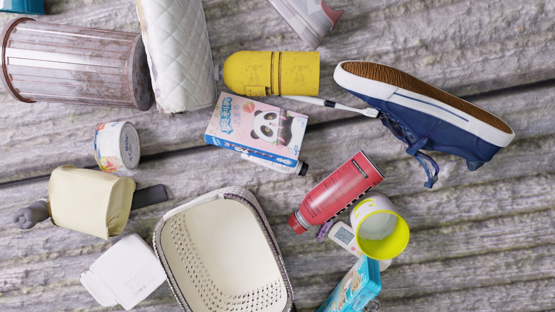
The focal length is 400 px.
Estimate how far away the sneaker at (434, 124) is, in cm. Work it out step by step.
Edges: (336, 67), (514, 136)
True size across the view ≈ 30.4 cm
Size in pixels = √((514 - 336)² + (136 - 67)²) = 191 px
Depth = focal length · true size / size in pixels = 400 · 30.4 / 191 = 63.7 cm
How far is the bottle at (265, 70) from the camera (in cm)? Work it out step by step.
Edges: (223, 73), (319, 73)
True size across the view ≈ 15.3 cm
Size in pixels = 319 - 223 = 96 px
Depth = focal length · true size / size in pixels = 400 · 15.3 / 96 = 63.8 cm
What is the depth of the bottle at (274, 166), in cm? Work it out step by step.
Edges: (240, 156), (308, 167)
True size across the view ≈ 11.8 cm
Size in pixels = √((308 - 240)² + (167 - 156)²) = 69 px
Depth = focal length · true size / size in pixels = 400 · 11.8 / 69 = 68.4 cm
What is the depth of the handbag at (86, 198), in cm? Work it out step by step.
Edges: (47, 193), (130, 210)
True size across the view ≈ 14.6 cm
Size in pixels = √((130 - 47)² + (210 - 193)²) = 85 px
Depth = focal length · true size / size in pixels = 400 · 14.6 / 85 = 68.7 cm
